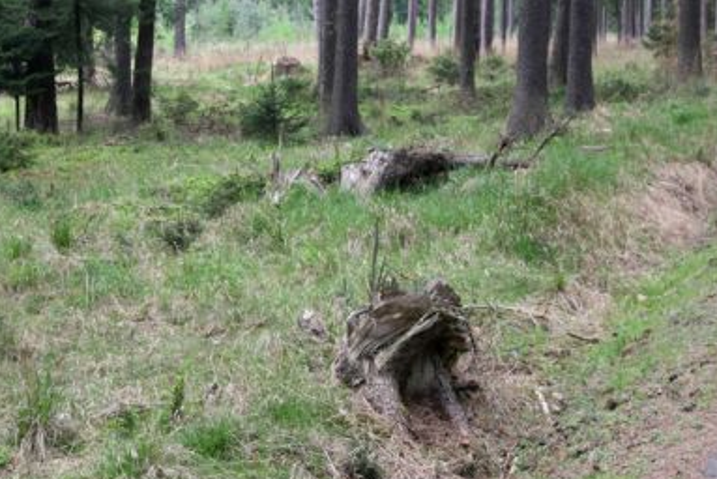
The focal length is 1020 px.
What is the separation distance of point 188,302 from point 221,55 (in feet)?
88.3

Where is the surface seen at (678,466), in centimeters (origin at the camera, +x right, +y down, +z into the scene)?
(168, 119, 546)

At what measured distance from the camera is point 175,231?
10.2 meters

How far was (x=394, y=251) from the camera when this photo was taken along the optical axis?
31.7ft

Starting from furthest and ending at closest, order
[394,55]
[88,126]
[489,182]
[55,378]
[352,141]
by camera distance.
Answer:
[394,55] > [88,126] > [352,141] > [489,182] > [55,378]

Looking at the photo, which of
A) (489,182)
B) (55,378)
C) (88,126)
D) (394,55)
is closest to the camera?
(55,378)

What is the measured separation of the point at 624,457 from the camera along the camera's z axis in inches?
230

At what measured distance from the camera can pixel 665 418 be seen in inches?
248

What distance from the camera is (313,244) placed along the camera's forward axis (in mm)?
9735

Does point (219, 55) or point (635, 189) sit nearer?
point (635, 189)

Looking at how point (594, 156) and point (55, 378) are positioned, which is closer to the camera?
point (55, 378)

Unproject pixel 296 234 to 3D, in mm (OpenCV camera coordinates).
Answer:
(-609, -47, 10015)

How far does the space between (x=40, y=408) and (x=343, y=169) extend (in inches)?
266

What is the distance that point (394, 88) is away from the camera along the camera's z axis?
25989 millimetres

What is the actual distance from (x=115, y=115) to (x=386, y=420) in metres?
16.1

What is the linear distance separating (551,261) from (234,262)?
299 cm

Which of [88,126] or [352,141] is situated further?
[88,126]

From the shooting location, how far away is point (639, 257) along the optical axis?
10502 millimetres

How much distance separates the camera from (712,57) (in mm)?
27290

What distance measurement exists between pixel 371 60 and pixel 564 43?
7371mm

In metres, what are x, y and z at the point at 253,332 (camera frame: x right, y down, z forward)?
(-0.79, 0.69, 7.63)

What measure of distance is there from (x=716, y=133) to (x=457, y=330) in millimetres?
10063

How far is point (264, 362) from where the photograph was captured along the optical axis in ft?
22.6
